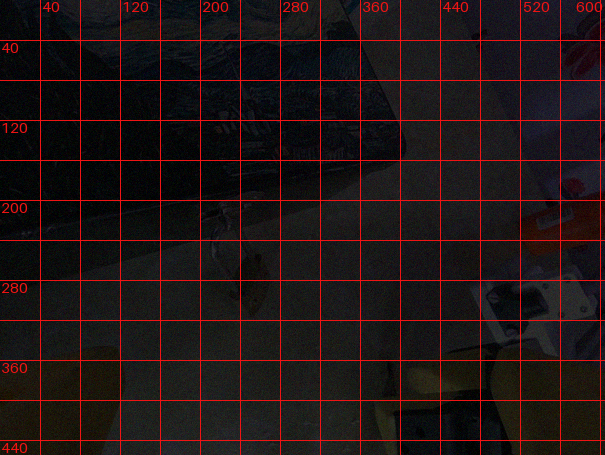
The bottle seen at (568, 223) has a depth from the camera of 42.3 cm.
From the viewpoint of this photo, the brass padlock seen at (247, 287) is 20.5 cm away.
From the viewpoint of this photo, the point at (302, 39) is 20.3 cm away.
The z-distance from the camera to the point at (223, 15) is 17.5 cm.
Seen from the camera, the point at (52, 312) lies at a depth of 17.2 cm.
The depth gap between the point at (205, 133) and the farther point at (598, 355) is 33.3 cm.
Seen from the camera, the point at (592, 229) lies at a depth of 40.8 cm.
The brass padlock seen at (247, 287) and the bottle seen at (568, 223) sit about 40.3 cm from each other.
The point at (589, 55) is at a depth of 54.1 cm.
